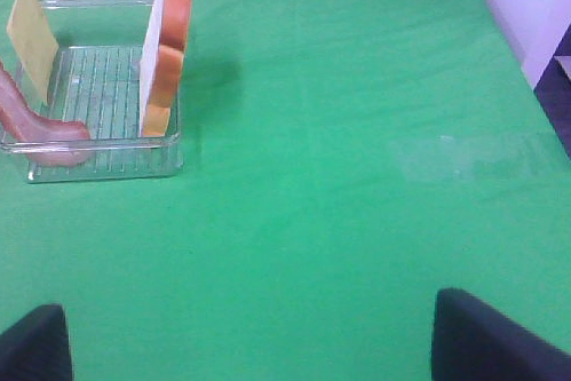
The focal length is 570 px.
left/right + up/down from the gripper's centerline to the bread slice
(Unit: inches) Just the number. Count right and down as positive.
(-1.9, -0.9)

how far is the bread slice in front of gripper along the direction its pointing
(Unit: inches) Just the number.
12.2

